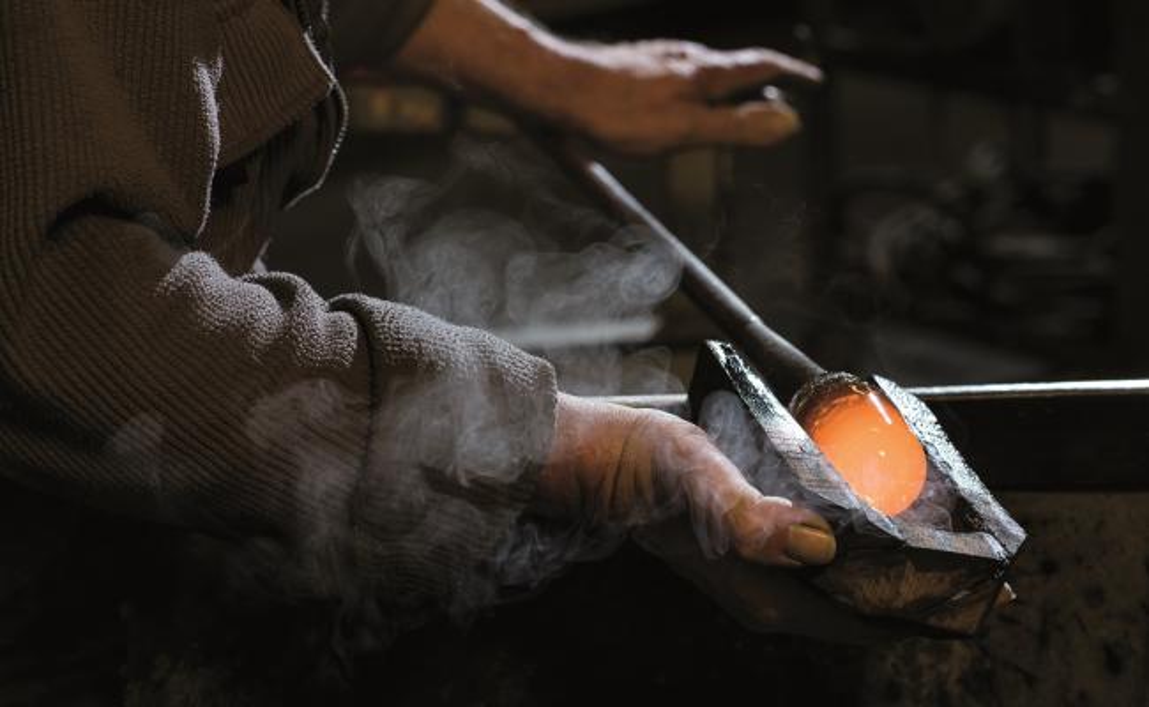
> Relative to the charred wood block at (877, 547), how far back does the spot at (1034, 603) sit, in centimeters? Digits only.
21.3
> Could you estimate how far the long metal rod at (704, 283) is from the camera, in centimeters? Digits only.
103.6
> Is the distance from the camera to the spot at (623, 124) smaller than the distance from the camera to the molten glass at (865, 442)?
nope
> From this vantage point, how far off is the spot at (198, 285), in centimeters? Digits only.
73.4
> If you measured straight from the charred wood block at (877, 547) to the long metal rod at (704, 283) with a ruler, what would you get, in centimeters? Digits only.
35.6
